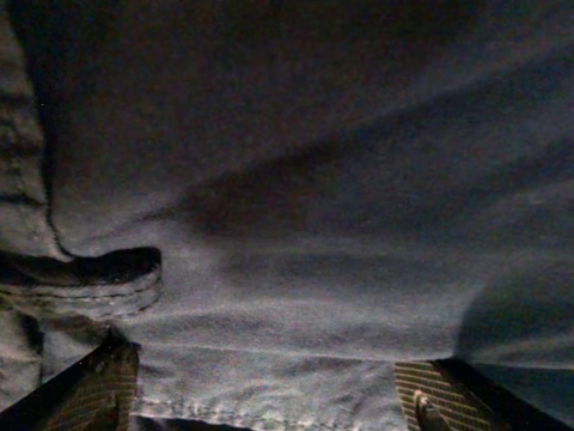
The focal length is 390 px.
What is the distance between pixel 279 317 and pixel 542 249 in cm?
5.2

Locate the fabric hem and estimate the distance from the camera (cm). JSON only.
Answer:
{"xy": [275, 401], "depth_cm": 11.2}

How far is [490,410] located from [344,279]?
0.101 ft

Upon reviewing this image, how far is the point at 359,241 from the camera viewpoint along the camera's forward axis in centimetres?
7.0

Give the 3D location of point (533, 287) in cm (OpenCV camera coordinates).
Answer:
(4.8, 1.4, 7.7)

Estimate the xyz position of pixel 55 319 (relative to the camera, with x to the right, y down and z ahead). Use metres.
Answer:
(-0.051, 0.023, 0.082)

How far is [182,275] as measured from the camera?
7.6 centimetres

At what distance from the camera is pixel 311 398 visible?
111 mm

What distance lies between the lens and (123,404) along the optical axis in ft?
0.298

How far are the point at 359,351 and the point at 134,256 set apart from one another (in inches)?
2.22

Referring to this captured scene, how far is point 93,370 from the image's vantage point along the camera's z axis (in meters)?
0.075

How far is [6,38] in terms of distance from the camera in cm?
4.9

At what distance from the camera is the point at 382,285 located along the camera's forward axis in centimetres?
7.8

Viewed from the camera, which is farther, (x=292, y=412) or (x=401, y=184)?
(x=292, y=412)

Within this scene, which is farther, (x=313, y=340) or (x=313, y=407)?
(x=313, y=407)

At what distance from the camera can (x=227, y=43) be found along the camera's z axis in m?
0.048

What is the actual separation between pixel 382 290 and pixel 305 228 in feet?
0.076

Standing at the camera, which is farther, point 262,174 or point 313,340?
point 313,340
